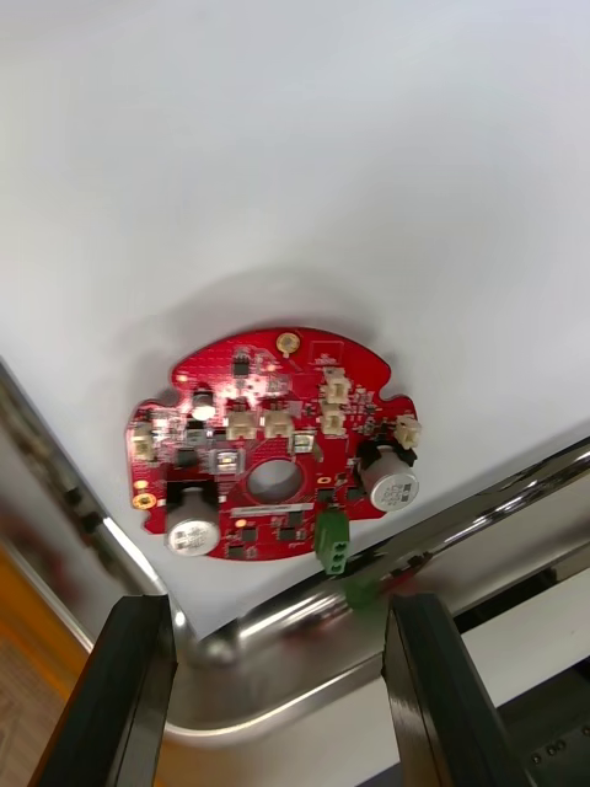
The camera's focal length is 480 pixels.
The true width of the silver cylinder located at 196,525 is 0.6 inches.
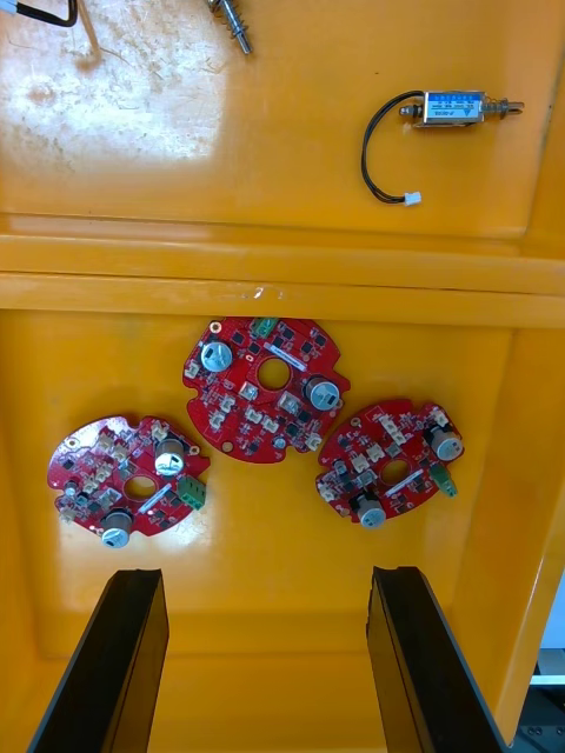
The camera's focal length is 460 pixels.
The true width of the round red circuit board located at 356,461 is 3.5 inches.
